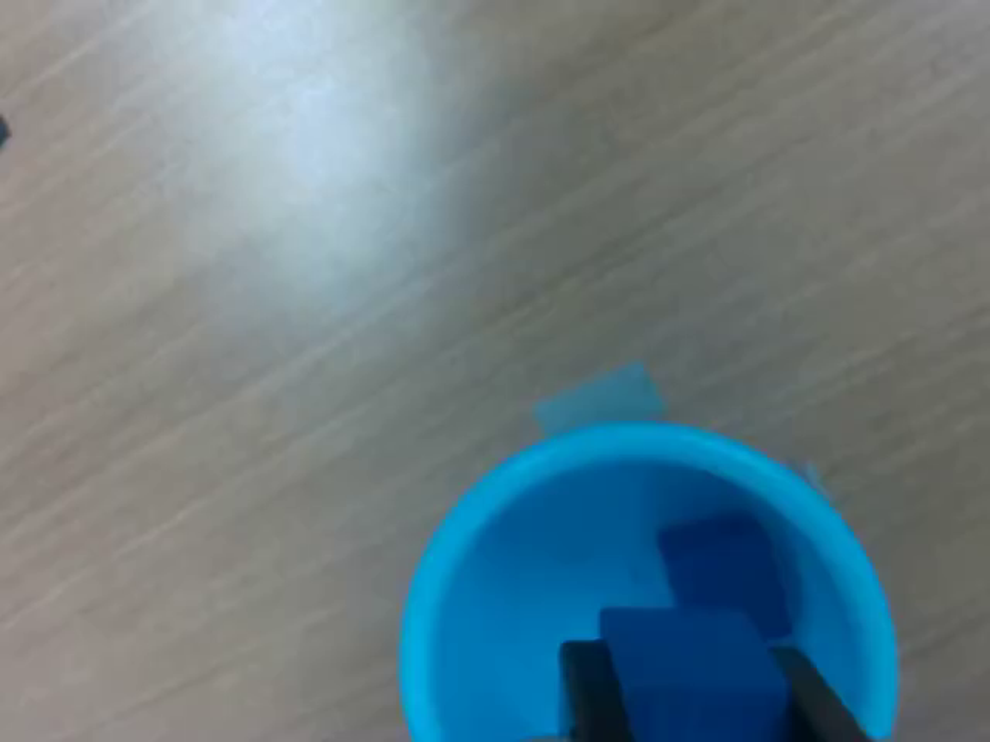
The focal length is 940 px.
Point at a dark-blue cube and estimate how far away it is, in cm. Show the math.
Location: (720, 557)
Edge pixels: (674, 595), (776, 570)
Apparent span = √((776 - 674)² + (595 - 570)²) = 105 px
Actual span ≈ 2.6 cm
Depth = focal length · actual span / apparent span = 940 · 2.6 / 105 = 23.3 cm
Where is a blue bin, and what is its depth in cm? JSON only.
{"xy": [548, 541], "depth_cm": 26.1}
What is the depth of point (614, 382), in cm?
26.2
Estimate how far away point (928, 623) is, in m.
0.259
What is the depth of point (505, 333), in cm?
26.4
